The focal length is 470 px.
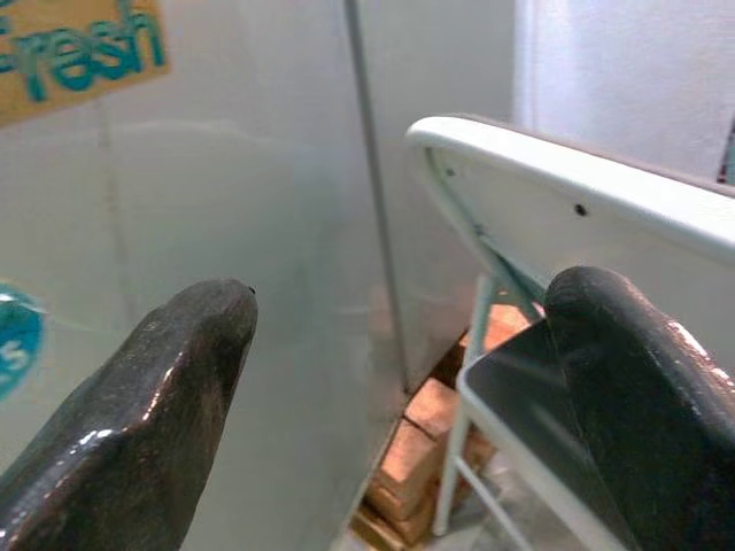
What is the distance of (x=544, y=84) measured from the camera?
825 millimetres

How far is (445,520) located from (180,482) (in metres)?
0.888

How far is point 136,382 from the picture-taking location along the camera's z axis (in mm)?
62

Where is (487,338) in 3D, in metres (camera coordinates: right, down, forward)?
(0.173, 0.096, 0.655)

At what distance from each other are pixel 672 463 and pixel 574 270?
40 mm

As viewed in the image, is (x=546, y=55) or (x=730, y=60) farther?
(x=546, y=55)

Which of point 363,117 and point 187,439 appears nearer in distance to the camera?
point 187,439

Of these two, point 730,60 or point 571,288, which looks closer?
point 571,288

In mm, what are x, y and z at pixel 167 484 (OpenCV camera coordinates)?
(-27, 30, 64)

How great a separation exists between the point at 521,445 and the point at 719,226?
38.9 centimetres

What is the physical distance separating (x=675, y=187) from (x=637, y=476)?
0.174 m

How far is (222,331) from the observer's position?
0.081m

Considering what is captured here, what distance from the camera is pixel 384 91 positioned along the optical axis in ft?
1.819

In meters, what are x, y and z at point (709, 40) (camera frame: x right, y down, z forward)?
(0.473, -0.315, 0.636)

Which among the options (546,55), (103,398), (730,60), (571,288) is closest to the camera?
(103,398)

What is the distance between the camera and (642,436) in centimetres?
6.9

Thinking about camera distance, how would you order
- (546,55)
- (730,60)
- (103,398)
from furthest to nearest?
(546,55) → (730,60) → (103,398)

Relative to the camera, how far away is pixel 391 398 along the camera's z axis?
0.777 m

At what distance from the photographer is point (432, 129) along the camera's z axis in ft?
1.102

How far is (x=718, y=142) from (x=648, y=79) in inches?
5.48

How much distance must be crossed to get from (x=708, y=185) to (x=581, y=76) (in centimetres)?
68.7

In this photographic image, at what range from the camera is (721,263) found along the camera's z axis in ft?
0.621

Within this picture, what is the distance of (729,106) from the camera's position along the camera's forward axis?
655mm
